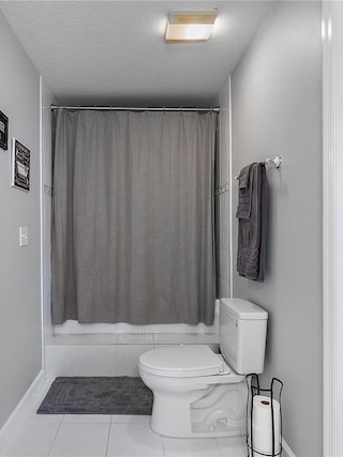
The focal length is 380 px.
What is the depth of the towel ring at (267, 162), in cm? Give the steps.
Edge pixels: (234, 176), (282, 160)
Physical size: about 25.0 cm
Size in the image = sqrt((282 - 234)^2 + (176 - 160)^2) = 51 px
Depth = focal length * physical size / size in the image = 380 * 25.0 / 51 = 186.3 cm
